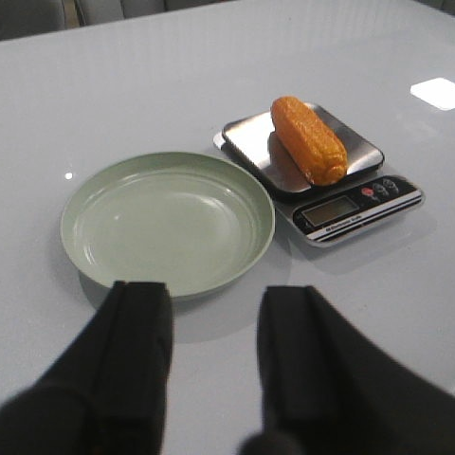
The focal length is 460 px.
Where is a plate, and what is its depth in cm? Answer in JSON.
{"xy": [183, 220], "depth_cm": 46.0}
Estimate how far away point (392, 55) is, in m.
0.784
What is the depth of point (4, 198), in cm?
49.2
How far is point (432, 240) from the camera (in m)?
0.456
